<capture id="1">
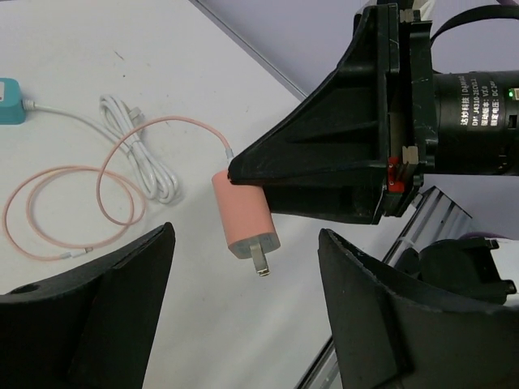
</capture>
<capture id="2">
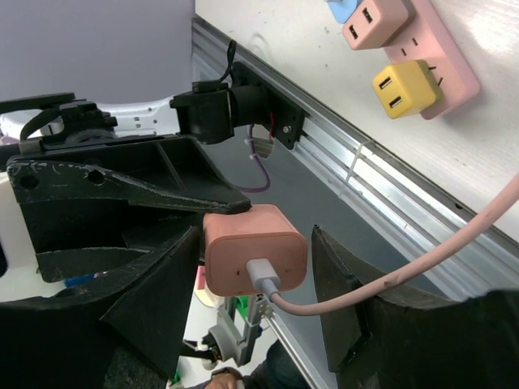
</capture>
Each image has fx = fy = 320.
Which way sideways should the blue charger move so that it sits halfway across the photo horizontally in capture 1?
right
